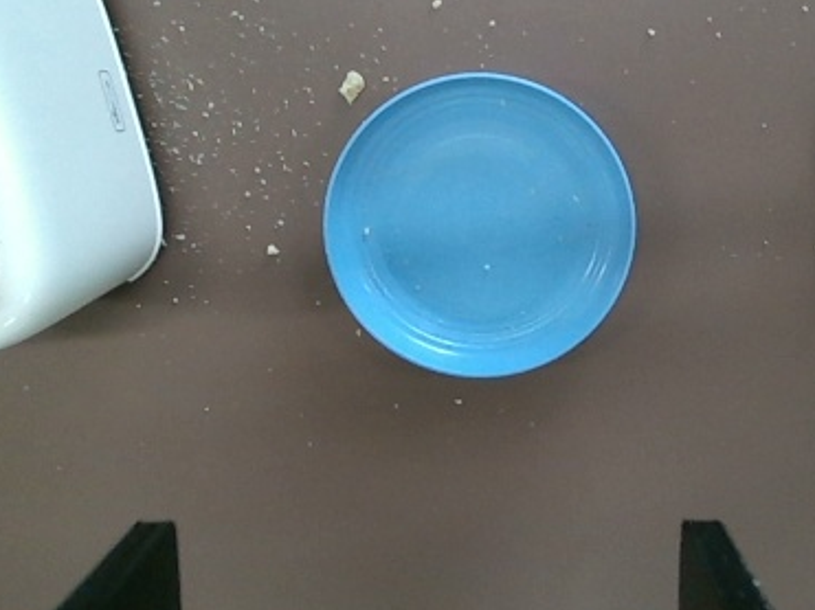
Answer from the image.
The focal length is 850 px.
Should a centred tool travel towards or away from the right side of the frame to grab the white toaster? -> Away from
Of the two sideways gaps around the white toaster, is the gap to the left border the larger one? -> No
